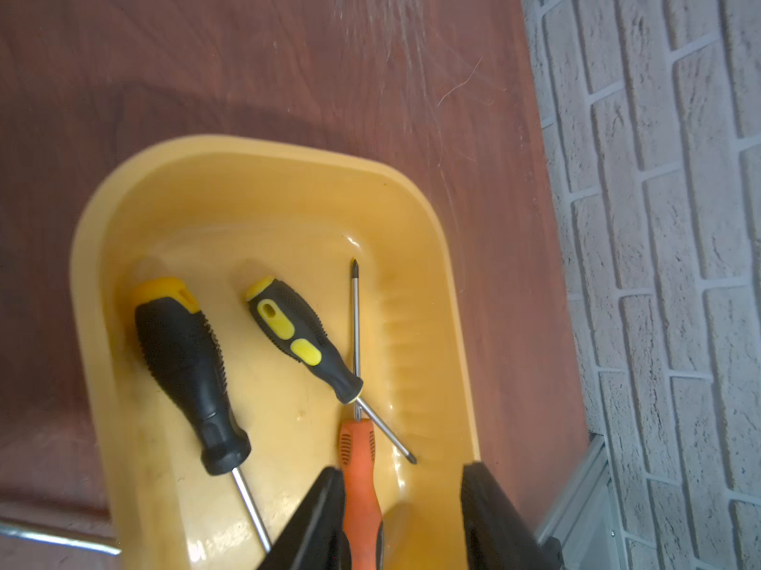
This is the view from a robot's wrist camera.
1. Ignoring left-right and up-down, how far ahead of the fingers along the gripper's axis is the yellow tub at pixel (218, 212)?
Roughly 9.8cm
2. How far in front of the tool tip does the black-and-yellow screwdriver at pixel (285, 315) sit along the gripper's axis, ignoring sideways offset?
Roughly 8.1cm
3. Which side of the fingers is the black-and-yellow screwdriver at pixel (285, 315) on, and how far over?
6.2cm to the left
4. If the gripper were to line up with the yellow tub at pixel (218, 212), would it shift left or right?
Left
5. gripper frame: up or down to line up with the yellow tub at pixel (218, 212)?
Up
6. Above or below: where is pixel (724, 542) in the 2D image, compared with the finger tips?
Below
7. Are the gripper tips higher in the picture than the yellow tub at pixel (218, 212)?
No
